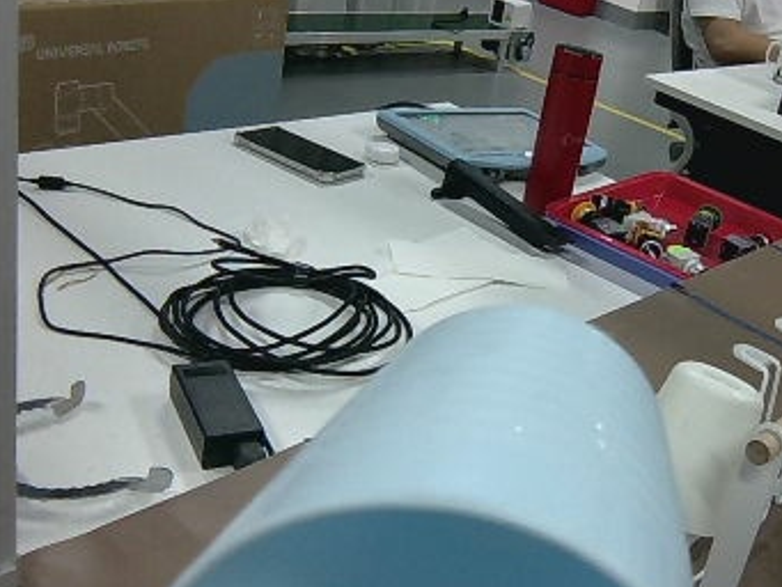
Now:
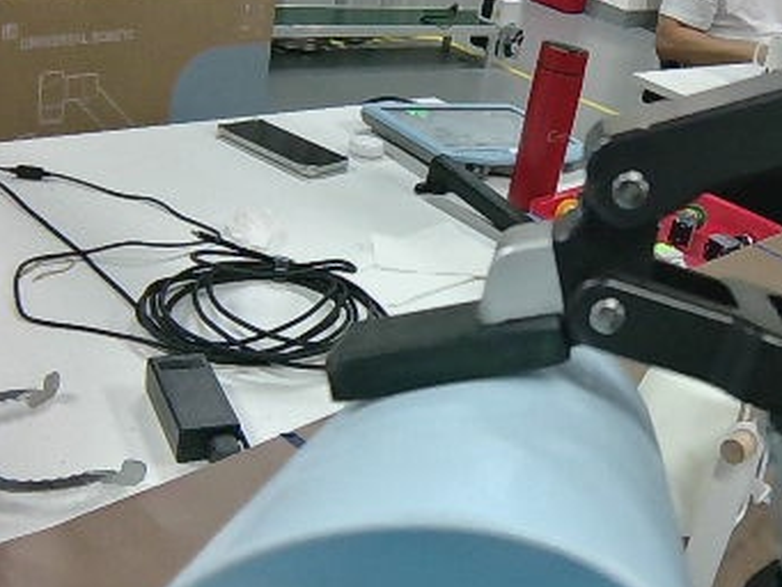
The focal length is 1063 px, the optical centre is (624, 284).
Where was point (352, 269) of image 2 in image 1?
[370, 275]
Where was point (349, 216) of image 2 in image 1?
[367, 222]
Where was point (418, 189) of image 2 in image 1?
[435, 194]
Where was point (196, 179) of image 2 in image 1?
[214, 187]
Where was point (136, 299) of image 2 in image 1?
[158, 307]
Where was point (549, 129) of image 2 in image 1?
[564, 132]
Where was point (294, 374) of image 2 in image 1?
[316, 380]
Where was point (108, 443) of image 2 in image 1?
[135, 451]
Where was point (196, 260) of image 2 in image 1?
[217, 267]
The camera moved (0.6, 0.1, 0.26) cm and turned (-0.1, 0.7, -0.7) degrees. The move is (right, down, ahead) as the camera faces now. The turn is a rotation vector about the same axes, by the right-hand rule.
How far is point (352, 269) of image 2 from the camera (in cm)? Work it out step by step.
Same point in image 1: (370, 275)
Lens distortion: small
Without the rotation = (370, 275) rotated by (0.1, -0.7, 0.7) degrees = (356, 270)
Parallax in x = 356 − 352 = 4 px, too small to triangulate
Estimated depth ≈ 111.3 cm
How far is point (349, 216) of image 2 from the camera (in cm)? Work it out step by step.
Same point in image 1: (367, 222)
Lens distortion: small
Without the rotation = (367, 222) rotated by (0.1, -0.7, 0.7) degrees = (354, 217)
Parallax in x = 354 − 349 = 5 px, too small to triangulate
Estimated depth ≈ 125.8 cm
